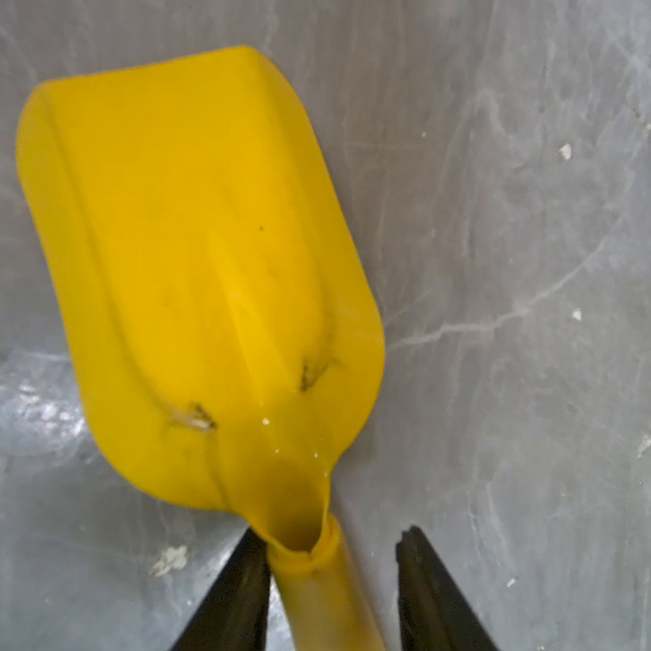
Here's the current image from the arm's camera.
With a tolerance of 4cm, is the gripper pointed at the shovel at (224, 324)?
no

